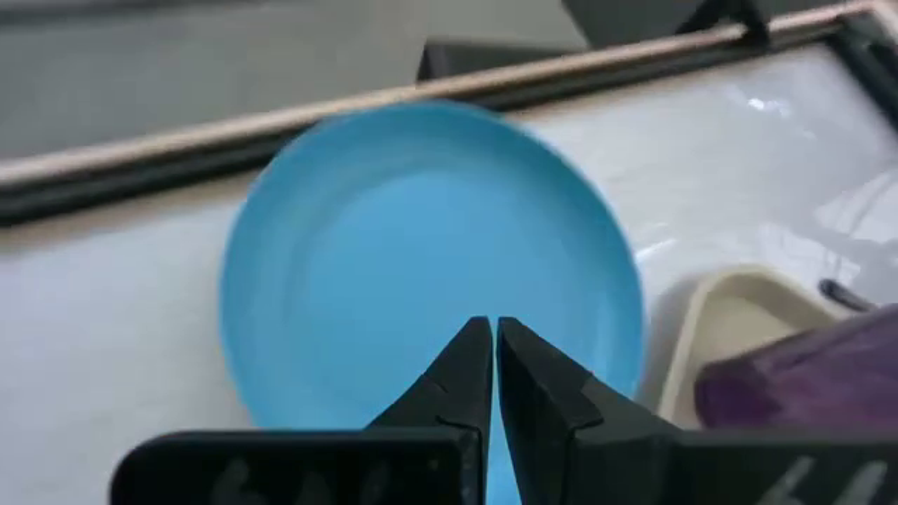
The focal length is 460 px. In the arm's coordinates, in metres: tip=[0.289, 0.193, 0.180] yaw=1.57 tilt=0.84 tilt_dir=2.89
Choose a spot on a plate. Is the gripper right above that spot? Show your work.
Plate: at (420, 240)
Going straight down, the gripper lands at: (387, 420)
Offset right in the picture: about 0.013 m
Offset up in the picture: about 0.113 m
Picture right, in the arm's axes = (cos(yaw), sin(yaw)) = (cos(1.57), sin(1.57)) = (0.001, 1.000)
Picture up, in the arm's axes = (-sin(yaw), cos(yaw)) = (-1.000, 0.001)
Move = offset right * picture right + offset up * picture up = 0.013 * (0.001, 1.000) + 0.113 * (-1.000, 0.001) = (-0.113, 0.013) m
Goal = tip + move = (0.289, 0.193) + (-0.113, 0.013) = (0.176, 0.206) m
Length of the move = sqrt((-0.113)^2 + 0.013^2) = 0.114 m
Lined up (within 0.02 m)? 0.114 >= 0.02, so no
